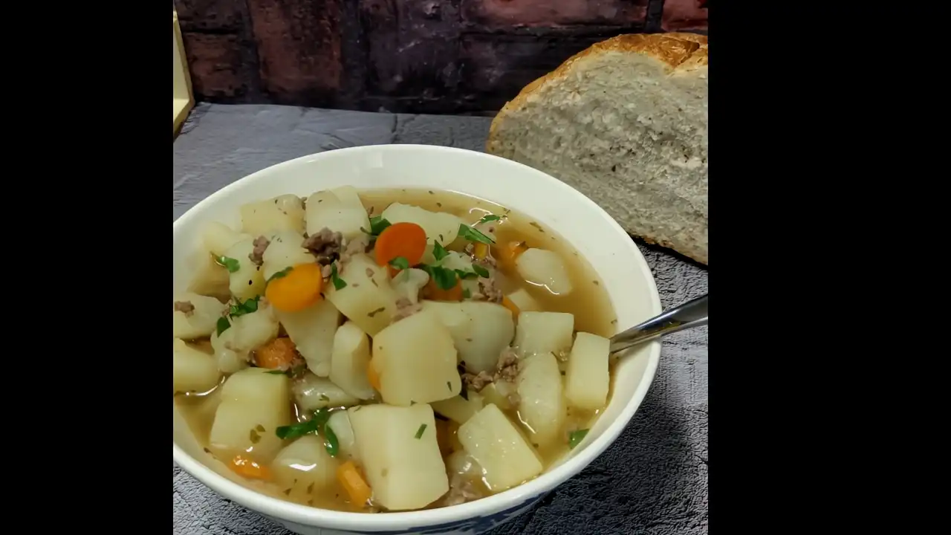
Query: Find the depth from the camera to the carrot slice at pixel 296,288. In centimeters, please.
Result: Approx. 33.5 centimeters.
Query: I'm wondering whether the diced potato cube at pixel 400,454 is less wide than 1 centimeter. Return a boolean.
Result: False
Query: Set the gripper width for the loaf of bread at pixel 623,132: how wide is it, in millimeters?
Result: Approx. 109 millimeters.
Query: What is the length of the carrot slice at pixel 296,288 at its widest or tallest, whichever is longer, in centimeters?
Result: Approx. 2.1 centimeters.
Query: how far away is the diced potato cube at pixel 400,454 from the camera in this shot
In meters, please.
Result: Approx. 0.309 meters.
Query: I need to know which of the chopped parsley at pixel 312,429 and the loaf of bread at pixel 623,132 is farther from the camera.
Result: The loaf of bread.
